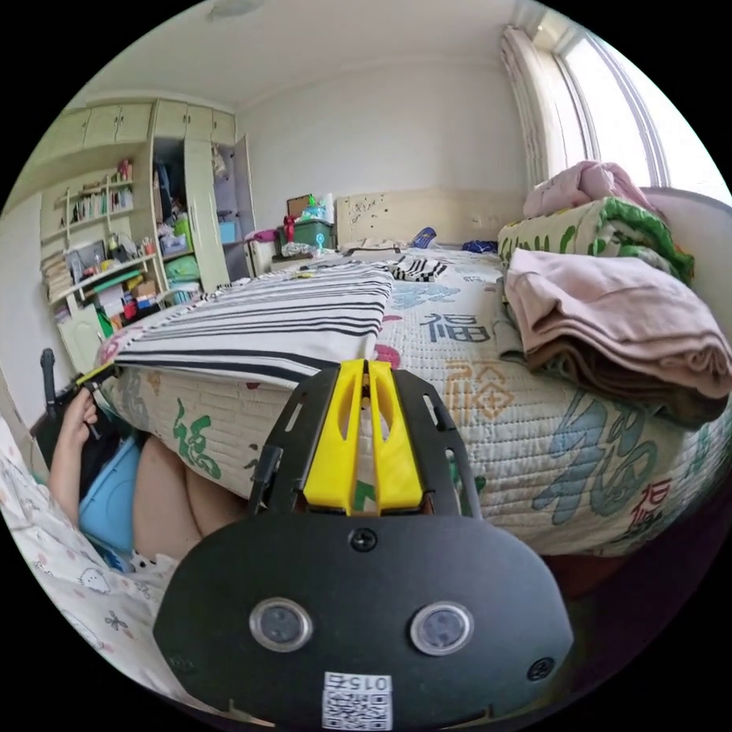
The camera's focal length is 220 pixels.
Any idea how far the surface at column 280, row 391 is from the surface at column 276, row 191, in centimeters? 531.2 centimeters or so.
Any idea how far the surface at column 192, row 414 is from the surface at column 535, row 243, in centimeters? 236.1 centimeters or so.
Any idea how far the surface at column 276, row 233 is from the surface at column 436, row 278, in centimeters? 403.5 centimeters or so.
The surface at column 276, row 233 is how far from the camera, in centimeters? Around 374.3 centimeters.
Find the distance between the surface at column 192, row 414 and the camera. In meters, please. Its depth is about 0.486 meters.
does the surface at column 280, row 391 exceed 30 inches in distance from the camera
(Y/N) N
